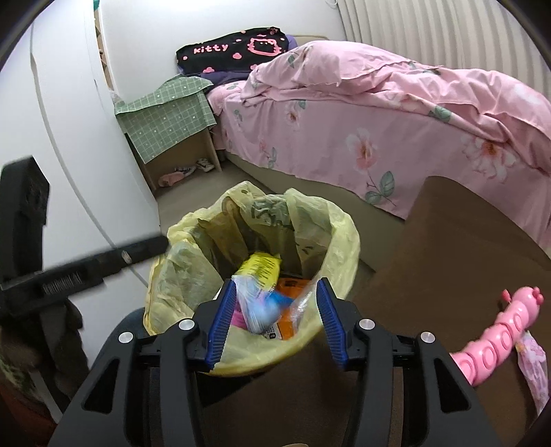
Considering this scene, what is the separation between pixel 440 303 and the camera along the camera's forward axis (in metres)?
0.122

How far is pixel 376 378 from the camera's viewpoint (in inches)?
1.87

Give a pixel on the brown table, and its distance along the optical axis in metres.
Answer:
[430,274], 0.141 metres

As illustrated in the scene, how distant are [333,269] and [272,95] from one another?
0.748 meters

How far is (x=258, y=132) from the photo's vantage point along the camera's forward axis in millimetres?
934

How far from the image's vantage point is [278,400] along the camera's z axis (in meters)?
0.100

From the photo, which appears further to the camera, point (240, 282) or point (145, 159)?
point (145, 159)

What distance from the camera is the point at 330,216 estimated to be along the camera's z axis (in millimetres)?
221

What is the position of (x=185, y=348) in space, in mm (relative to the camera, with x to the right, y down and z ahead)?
(-32, 42, 62)

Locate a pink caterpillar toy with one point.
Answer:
(496, 336)

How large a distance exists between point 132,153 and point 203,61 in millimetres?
916

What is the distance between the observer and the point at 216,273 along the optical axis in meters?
0.282

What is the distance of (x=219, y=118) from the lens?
1295 mm

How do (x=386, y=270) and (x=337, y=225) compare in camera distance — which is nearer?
(x=386, y=270)

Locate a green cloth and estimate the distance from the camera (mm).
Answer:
(169,120), 1167 mm

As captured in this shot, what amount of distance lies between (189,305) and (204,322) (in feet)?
0.583

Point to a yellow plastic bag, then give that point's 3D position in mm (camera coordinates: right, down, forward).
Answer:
(338,240), at (58, 9, 193)

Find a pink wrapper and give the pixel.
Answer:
(533, 367)

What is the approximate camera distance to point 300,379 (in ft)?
0.357

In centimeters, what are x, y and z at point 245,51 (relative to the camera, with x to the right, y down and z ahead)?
(-26.0, -152.0, 130.4)

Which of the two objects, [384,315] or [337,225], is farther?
[337,225]

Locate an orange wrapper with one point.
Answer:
(287, 325)

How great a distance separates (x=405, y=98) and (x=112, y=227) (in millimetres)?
836
